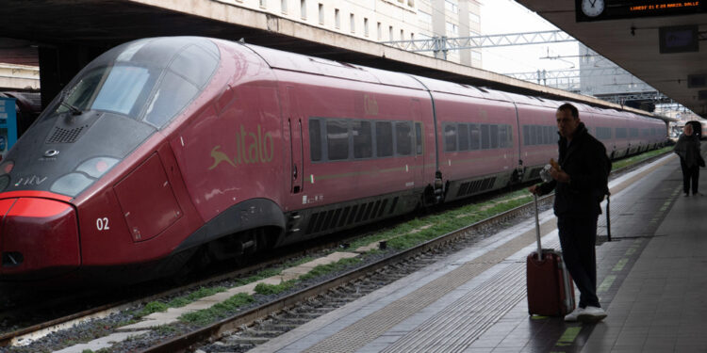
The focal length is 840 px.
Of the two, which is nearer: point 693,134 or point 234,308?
point 234,308

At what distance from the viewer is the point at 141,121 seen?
9188 millimetres

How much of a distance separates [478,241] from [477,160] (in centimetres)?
708

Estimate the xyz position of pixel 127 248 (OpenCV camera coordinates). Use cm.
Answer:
(-234, 74, 872)

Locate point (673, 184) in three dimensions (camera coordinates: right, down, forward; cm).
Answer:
(913, 24, 2394)

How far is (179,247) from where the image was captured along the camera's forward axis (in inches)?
367

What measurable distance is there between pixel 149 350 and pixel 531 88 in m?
36.2

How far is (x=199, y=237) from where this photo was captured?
9586mm

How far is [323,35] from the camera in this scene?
18.6 metres

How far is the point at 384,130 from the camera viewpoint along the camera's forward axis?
50.3 ft

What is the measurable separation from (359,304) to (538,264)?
2210 millimetres

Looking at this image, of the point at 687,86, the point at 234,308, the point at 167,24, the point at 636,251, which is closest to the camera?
the point at 234,308

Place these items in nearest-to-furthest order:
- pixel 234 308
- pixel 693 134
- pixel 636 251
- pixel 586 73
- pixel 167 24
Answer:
pixel 234 308 < pixel 636 251 < pixel 167 24 < pixel 693 134 < pixel 586 73

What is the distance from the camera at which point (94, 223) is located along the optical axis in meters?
8.36

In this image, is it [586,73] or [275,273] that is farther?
[586,73]

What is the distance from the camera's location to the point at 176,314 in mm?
8508

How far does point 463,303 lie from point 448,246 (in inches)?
239

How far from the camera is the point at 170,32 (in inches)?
660

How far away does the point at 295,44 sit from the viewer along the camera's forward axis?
18.9m

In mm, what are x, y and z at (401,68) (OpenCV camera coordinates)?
(1444, -3289, 25469)

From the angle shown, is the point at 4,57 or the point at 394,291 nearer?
the point at 394,291

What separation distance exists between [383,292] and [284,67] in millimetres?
4102

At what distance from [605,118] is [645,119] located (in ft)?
68.6
